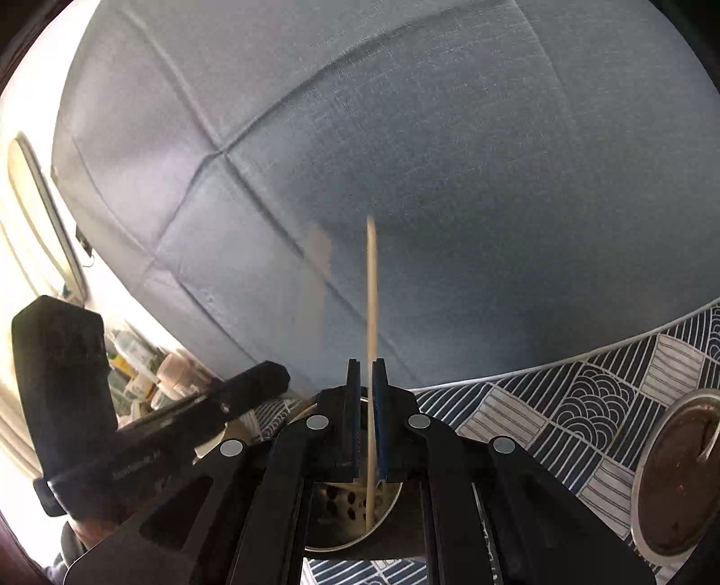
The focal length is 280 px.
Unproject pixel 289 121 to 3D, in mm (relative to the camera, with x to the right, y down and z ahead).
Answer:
(-42, -106, 137)

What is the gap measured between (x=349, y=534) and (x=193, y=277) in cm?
29.8

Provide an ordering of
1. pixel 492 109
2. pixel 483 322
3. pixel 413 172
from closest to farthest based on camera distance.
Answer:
pixel 492 109, pixel 413 172, pixel 483 322

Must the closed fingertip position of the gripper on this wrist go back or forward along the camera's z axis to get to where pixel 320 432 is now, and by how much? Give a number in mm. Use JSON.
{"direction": "back", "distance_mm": 55}

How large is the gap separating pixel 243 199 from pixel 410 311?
0.159 m

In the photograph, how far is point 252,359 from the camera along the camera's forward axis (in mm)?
368

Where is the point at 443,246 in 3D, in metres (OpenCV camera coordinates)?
(0.055, -0.035, 0.176)

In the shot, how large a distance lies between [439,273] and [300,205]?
10.8 centimetres

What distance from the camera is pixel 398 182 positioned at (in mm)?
152

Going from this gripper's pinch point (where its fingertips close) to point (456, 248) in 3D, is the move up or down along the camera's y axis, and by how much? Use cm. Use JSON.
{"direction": "up", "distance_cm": 7.0}

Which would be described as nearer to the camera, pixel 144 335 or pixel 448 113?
pixel 448 113

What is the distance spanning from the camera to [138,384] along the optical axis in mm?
545

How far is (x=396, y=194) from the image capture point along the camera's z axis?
158 mm

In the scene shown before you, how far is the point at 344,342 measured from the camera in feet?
0.913

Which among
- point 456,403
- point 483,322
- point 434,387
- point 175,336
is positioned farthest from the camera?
point 175,336

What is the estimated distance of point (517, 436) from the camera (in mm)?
212

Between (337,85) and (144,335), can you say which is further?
(144,335)

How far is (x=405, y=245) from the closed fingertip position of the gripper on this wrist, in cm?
9.5

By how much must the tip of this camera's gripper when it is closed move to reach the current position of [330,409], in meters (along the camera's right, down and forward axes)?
(-0.011, 0.001, -0.041)

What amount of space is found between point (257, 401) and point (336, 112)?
0.528 ft

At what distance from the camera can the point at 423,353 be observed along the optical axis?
0.264 metres

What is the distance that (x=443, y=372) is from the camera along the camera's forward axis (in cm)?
28.2

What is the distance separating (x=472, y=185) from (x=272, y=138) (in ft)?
0.407

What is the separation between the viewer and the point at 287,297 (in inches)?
9.80

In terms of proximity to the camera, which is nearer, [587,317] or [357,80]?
[357,80]

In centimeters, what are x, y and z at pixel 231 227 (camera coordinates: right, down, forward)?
(-10.5, -5.8, 20.5)

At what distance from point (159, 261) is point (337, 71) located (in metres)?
0.284
